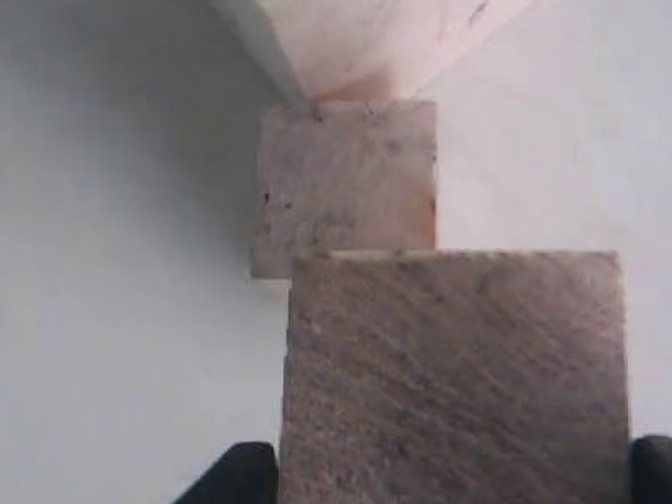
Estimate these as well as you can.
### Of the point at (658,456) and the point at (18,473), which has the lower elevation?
The point at (18,473)

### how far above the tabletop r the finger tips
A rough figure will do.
9 cm

